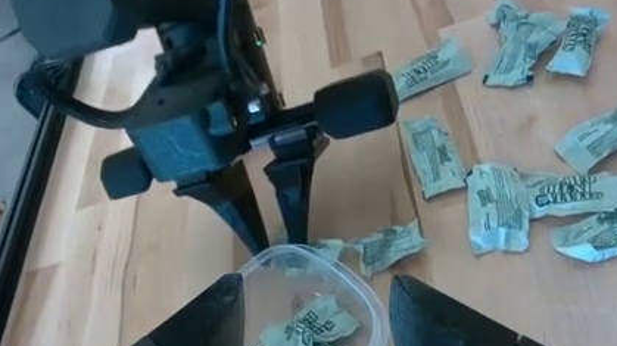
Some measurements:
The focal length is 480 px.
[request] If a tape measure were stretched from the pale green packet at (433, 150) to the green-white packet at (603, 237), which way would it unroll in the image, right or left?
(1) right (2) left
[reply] 1
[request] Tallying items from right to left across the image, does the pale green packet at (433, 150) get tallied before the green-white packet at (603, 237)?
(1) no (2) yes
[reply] 1
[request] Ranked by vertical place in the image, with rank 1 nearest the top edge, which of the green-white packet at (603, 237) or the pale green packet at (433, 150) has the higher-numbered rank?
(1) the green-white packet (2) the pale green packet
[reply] 1
